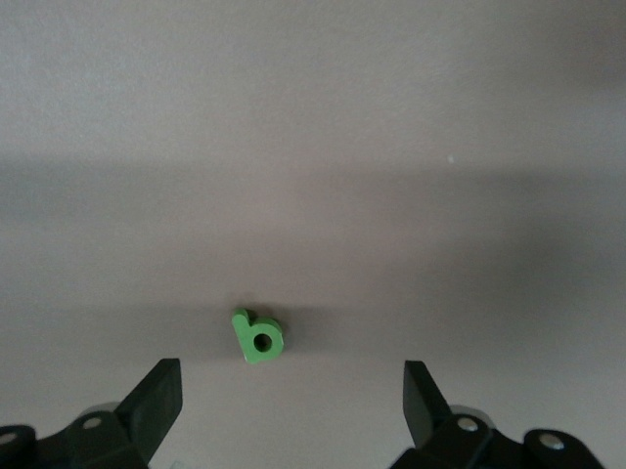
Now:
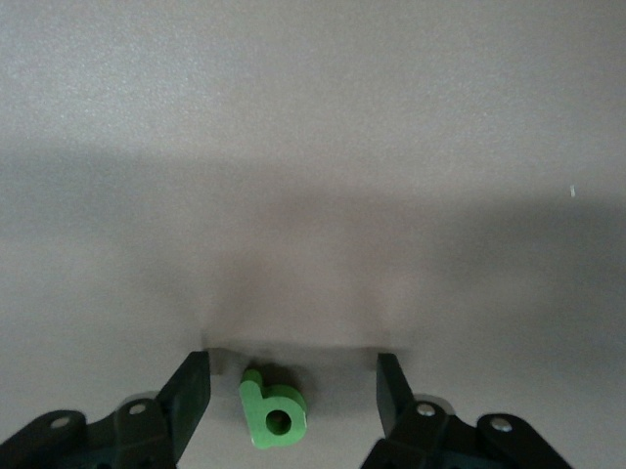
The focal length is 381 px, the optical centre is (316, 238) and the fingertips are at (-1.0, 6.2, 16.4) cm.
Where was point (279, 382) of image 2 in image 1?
[261, 315]
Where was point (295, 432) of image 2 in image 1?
[276, 348]
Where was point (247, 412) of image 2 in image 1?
[240, 337]
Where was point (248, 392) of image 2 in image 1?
[239, 322]
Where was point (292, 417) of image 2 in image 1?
[273, 338]
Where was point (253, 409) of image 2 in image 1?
[244, 335]
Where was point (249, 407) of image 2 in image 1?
[241, 334]
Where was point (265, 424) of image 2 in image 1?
[253, 345]
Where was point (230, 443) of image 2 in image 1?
[229, 362]
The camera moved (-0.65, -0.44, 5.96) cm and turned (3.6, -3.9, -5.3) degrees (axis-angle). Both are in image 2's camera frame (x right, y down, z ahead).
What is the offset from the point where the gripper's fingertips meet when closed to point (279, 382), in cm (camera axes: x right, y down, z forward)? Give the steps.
In image 1: (261, 315)
Lens distortion: small
Corrected for the turn = (261, 315) rotated by (-3.6, 3.9, 5.3) degrees = (279, 335)
Parallax in y = 335 - 382 = -47 px
Pixels from centre = 335 - 238 = 97 px
Depth = (focal length × move down - pixels from centre × move ahead) / parallax = (381 × (-0.44) - 97 × 5.96) / (-47) = (-167.64 - 578.12) / (-47) = -745.76 / (-47) = 15.9 cm
Right of the camera = (x - centre x) × depth / focal length = (279 - 316) × 15.9 / 381 = -1.5 cm
Down from the camera = (y - centre y) × depth / focal length = (382 - 238) × 15.9 / 381 = 6.0 cm
Offset = (right, down, depth) - fingertips = (-1.5, 6.0, 15.9) - (-1.0, 6.2, 16.4) = (-0.5, -0.2, -0.5) cm
Between the fingers? yes
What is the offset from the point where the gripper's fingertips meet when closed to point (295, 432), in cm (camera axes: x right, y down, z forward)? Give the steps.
In image 1: (276, 348)
Lens distortion: small
Corrected for the turn = (276, 348) rotated by (-3.6, 3.9, 5.3) degrees = (290, 371)
Parallax in y = 371 - 432 = -61 px
Pixels from centre = 371 - 238 = 133 px
Depth = (focal length × move down - pixels from centre × move ahead) / parallax = (381 × (-0.44) - 133 × 5.96) / (-61) = (-167.64 - 792.68) / (-61) = -960.32 / (-61) = 15.7 cm
Right of the camera = (x - centre x) × depth / focal length = (295 - 316) × 15.7 / 381 = -0.9 cm
Down from the camera = (y - centre y) × depth / focal length = (432 - 238) × 15.7 / 381 = 8.0 cm
Offset = (right, down, depth) - fingertips = (-0.9, 8.0, 15.7) - (-1.0, 6.2, 16.4) = (0.1, 1.8, -0.7) cm
Between the fingers? no
